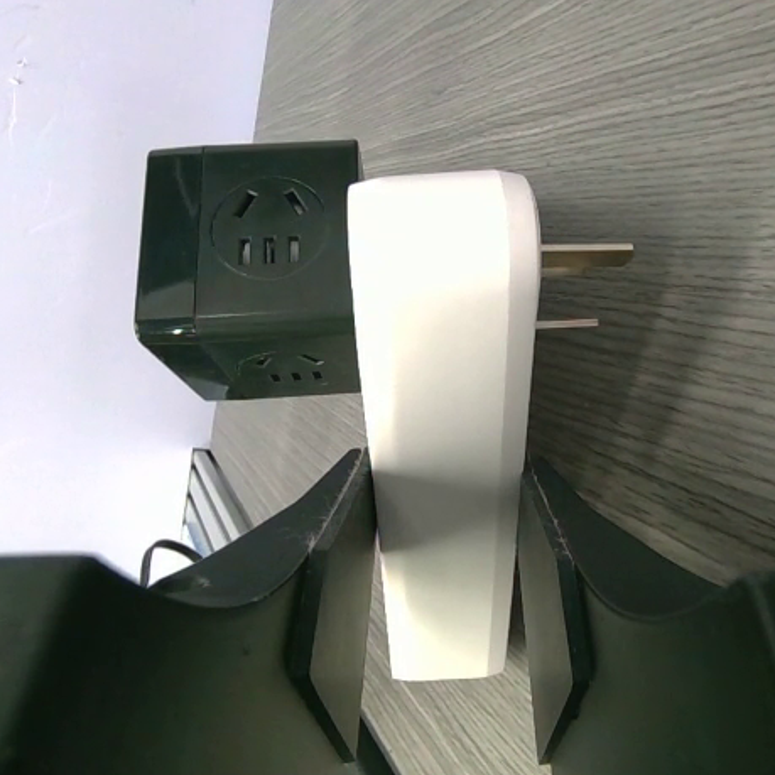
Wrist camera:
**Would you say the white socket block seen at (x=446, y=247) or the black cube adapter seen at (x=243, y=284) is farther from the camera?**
black cube adapter

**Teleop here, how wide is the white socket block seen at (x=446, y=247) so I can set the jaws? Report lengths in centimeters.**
3.0

